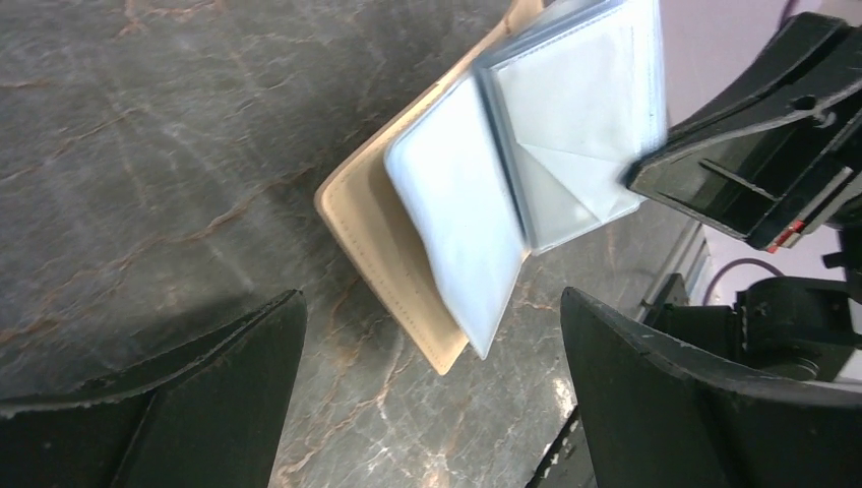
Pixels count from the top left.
Q: Are you pointing at the beige cover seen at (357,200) closely enough that the miss is under 2 cm? (yes/no)
A: no
Q: how far forward must the claw go to be level with the beige cover
[cm] Reply in plain English.
A: 1.3 cm or so.
